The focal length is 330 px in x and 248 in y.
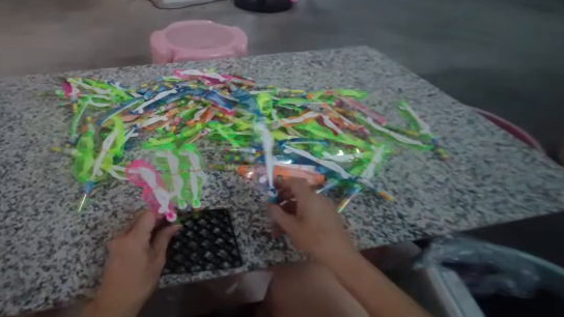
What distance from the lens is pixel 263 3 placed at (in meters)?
2.21

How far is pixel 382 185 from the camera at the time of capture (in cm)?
61.3

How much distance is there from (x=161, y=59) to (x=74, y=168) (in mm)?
629

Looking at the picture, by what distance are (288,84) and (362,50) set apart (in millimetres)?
323

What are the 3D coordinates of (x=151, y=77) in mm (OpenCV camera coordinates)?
(-290, -237, 682)

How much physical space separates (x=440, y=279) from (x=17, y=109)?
840mm

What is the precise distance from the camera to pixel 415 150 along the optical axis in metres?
0.69

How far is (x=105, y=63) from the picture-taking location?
4.677 feet

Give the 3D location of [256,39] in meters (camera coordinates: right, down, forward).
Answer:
(-0.133, -0.968, 1.932)

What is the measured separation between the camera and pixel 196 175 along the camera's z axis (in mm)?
414

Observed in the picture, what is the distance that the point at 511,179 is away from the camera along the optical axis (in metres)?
0.69

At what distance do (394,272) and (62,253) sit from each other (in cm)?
61.1

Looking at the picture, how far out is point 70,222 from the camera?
0.44 metres

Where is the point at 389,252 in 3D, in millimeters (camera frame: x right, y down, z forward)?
(204, 244, 866)

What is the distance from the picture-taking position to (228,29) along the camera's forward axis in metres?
1.02

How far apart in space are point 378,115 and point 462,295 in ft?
1.27

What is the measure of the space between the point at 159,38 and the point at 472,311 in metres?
1.05

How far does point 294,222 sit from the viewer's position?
421 millimetres
